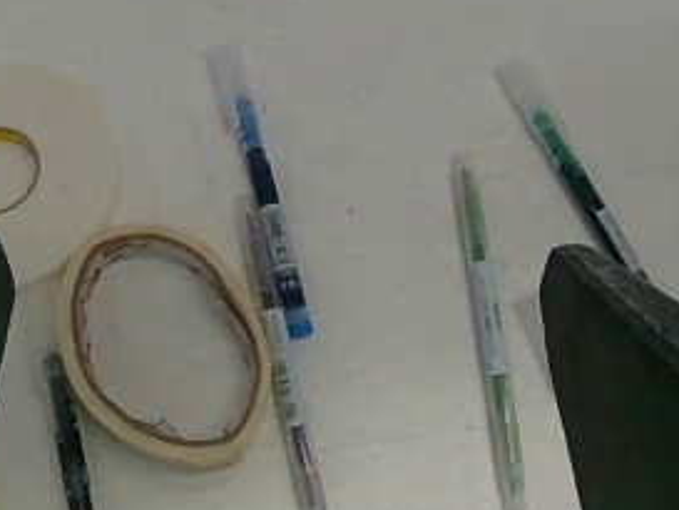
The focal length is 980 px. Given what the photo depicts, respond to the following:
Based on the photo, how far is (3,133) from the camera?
0.424 meters

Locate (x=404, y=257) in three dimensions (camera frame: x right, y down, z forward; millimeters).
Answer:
(27, 0, 424)

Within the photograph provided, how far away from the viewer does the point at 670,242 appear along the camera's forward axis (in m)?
0.435

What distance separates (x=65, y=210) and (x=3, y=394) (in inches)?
3.13

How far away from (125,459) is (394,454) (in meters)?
0.105

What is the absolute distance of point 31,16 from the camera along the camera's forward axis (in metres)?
0.452

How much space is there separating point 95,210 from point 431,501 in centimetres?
18.2

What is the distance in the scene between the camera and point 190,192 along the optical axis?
0.427m

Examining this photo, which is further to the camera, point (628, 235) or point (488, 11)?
point (488, 11)

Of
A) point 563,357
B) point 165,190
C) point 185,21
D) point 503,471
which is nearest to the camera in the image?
point 563,357

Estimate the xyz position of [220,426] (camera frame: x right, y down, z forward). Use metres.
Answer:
(-0.047, 0.067, 0.394)

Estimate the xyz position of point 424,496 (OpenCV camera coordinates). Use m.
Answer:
(0.032, 0.093, 0.391)

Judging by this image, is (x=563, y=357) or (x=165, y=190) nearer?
(x=563, y=357)

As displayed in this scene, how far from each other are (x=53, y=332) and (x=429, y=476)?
0.161 m

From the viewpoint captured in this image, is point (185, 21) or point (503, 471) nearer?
point (503, 471)

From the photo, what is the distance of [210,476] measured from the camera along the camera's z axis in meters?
0.388

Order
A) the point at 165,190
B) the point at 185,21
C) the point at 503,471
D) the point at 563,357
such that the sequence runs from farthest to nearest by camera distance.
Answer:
the point at 185,21, the point at 165,190, the point at 503,471, the point at 563,357

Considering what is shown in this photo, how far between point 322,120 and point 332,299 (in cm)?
8.5

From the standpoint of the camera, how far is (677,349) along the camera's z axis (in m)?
0.101

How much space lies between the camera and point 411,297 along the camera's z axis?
41.8cm

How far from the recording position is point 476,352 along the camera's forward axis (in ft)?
1.352

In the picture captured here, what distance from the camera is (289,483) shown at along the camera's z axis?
1.277 feet

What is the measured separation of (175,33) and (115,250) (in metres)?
0.114
